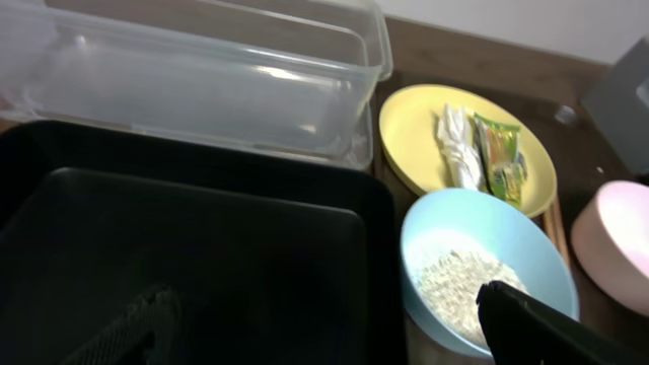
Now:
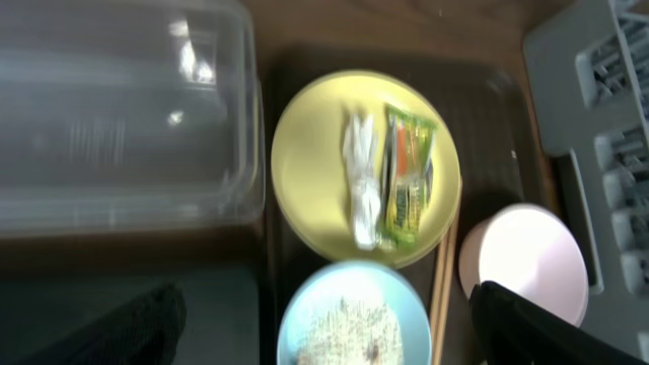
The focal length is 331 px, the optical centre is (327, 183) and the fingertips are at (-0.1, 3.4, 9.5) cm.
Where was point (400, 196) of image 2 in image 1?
[495, 176]
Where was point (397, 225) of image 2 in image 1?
[498, 194]
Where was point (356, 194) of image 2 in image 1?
[457, 158]
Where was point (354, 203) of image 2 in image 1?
[455, 166]
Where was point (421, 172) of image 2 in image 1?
[512, 161]
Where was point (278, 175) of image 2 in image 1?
[385, 138]
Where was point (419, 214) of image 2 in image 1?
[519, 188]
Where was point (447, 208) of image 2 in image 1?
[546, 190]
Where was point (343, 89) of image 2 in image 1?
[433, 98]
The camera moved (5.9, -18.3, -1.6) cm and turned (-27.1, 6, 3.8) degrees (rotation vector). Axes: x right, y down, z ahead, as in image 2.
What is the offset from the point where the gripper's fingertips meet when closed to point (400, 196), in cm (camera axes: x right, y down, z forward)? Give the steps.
In image 1: (495, 176)
Lens distortion: small
Corrected for the turn = (495, 176) rotated by (27.1, -6, -3.8) degrees = (466, -2)
Parallax in y = -2 - 196 = -198 px
Pixels from centre = -2 - 183 = -185 px
Depth = (focal length × move down - pixels from centre × move ahead) / parallax = (331 × (-18.3) - (-185) × (-1.6)) / (-198) = (-6057.3 - 296) / (-198) = -6353.3 / (-198) = 32.1 cm
Right of the camera = (x - centre x) × depth / focal length = (400 - 327) × 32.1 / 331 = 7.1 cm
Down from the camera = (y - centre y) × depth / focal length = (196 - 183) × 32.1 / 331 = 1.3 cm
Offset = (right, down, depth) - fingertips = (7.1, 1.3, 32.1) - (-0.1, 3.4, 9.5) = (7.2, -2.1, 22.6) cm
Between the fingers? no
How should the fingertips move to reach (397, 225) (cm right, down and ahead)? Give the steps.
In image 1: (498, 194)
Lens distortion: small
Corrected for the turn = (498, 194) rotated by (27.1, -6, -3.8) degrees = (467, 19)
Parallax in y = 19 - 225 = -206 px
Pixels from centre = 19 - 183 = -164 px
Depth = (focal length × move down - pixels from centre × move ahead) / parallax = (331 × (-18.3) - (-164) × (-1.6)) / (-206) = (-6057.3 - 262.4) / (-206) = -6319.7 / (-206) = 30.7 cm
Right of the camera = (x - centre x) × depth / focal length = (397 - 327) × 30.7 / 331 = 6.5 cm
Down from the camera = (y - centre y) × depth / focal length = (225 - 183) × 30.7 / 331 = 3.9 cm
Offset = (right, down, depth) - fingertips = (6.5, 3.9, 30.7) - (-0.1, 3.4, 9.5) = (6.6, 0.5, 21.2) cm
Between the fingers? no
